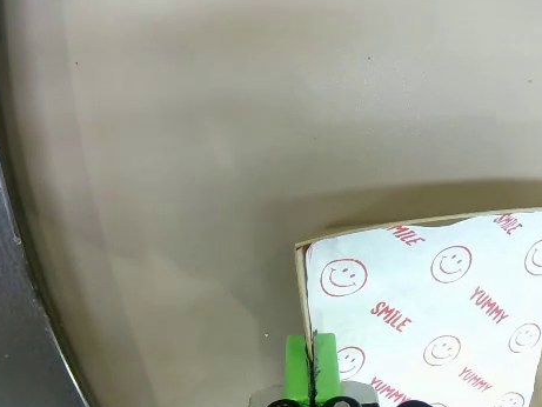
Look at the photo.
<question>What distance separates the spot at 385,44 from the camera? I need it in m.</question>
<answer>0.134 m.</answer>
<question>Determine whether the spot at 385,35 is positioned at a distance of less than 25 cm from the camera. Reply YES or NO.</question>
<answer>YES.</answer>
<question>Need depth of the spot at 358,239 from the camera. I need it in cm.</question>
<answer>15.1 cm.</answer>
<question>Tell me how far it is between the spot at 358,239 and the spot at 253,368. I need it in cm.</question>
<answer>7.5 cm.</answer>
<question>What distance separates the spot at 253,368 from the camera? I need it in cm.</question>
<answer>17.6 cm.</answer>
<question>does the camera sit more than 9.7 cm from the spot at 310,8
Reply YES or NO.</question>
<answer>YES.</answer>
